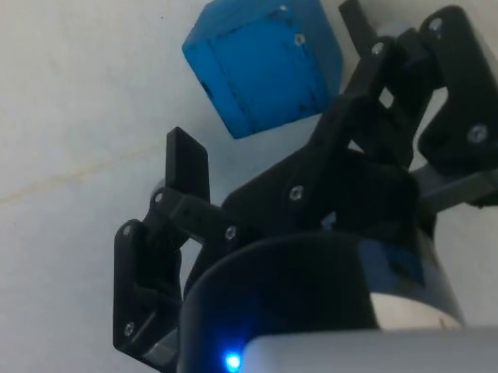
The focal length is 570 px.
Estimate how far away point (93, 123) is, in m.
0.336
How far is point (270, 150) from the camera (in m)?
0.316
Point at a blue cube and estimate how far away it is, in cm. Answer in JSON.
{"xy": [263, 53], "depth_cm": 22.5}
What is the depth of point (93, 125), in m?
0.337
